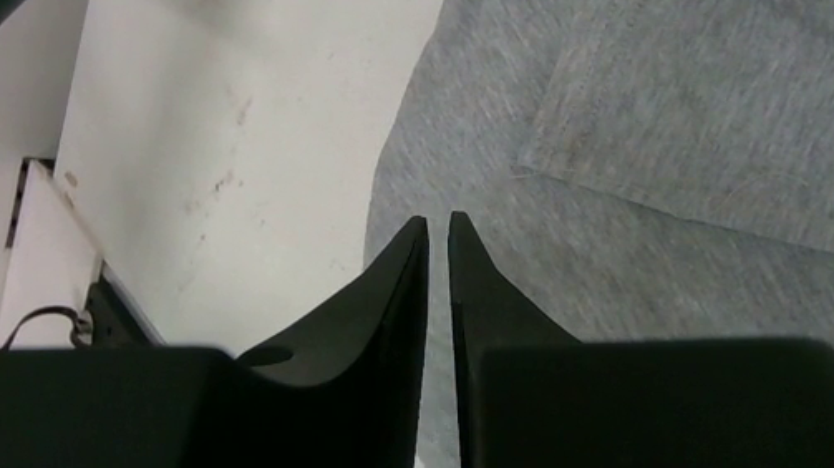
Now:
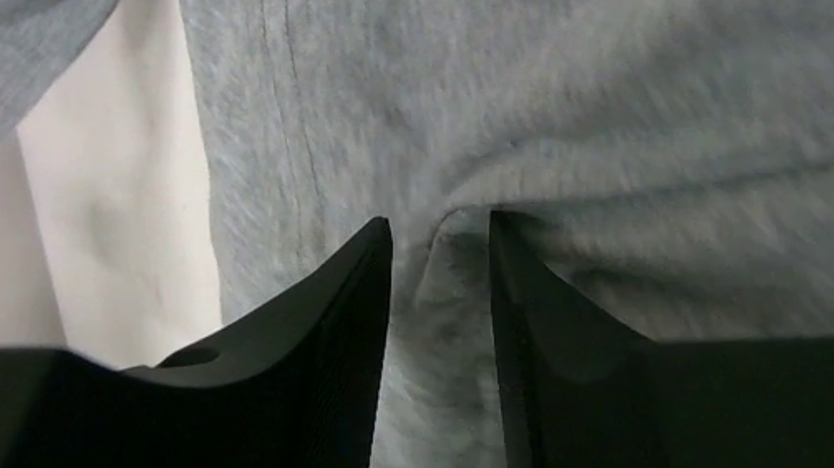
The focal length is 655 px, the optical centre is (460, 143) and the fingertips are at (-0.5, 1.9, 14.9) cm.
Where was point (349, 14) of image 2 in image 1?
[700, 1]
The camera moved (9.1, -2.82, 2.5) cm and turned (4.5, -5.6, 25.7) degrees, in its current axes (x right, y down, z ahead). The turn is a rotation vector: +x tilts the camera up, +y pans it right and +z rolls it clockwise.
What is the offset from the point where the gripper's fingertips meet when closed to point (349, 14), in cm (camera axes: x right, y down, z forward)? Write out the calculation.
Same point in image 1: (700, 1)
Lens distortion: small
With the camera's turn undone = (700, 1) rotated by (-4.5, 5.6, -25.7) degrees = (691, -57)
Parallax in x = 691 - 349 = 342 px
Pixels from centre = 691 - 460 = 231 px
Depth = (focal length * move right - pixels from centre * move ahead) / parallax = (655 * 9.1 - 231 * 2.5) / 342 = (5960.5 - 577.5) / 342 = 5383 / 342 = 15.7 cm
Right of the camera = (x - centre x) * depth / focal length = (349 - 460) * 15.7 / 655 = -2.7 cm
Down from the camera = (y - centre y) * depth / focal length = (14 - 143) * 15.7 / 655 = -3.1 cm
Offset = (right, down, depth) - fingertips = (-2.7, -3.1, 15.7) - (-0.5, 1.9, 14.9) = (-2.2, -5.0, 0.8) cm
Would closing now pinch that exact spot? no
